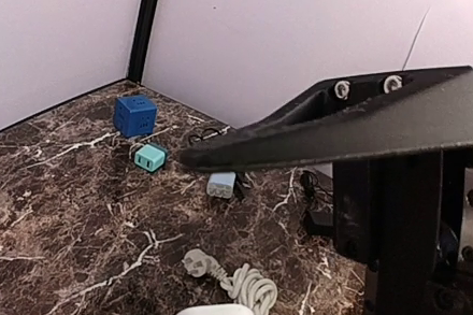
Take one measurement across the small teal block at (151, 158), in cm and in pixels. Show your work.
Real span ≈ 5.1 cm
Edge pixels: (136, 150), (163, 164)
Span in pixels = √((163 − 136)² + (164 − 150)²) = 30 px
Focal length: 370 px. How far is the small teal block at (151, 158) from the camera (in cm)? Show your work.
Distance from the camera = focal length × real span / span in pixels = 370 × 5.1 / 30 = 62.9 cm
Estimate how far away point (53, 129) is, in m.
0.631
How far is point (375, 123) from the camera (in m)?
0.074
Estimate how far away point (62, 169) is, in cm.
55.6
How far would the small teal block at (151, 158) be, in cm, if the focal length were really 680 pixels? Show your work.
Distance from the camera = focal length × real span / span in pixels = 680 × 5.1 / 30 = 115.6 cm
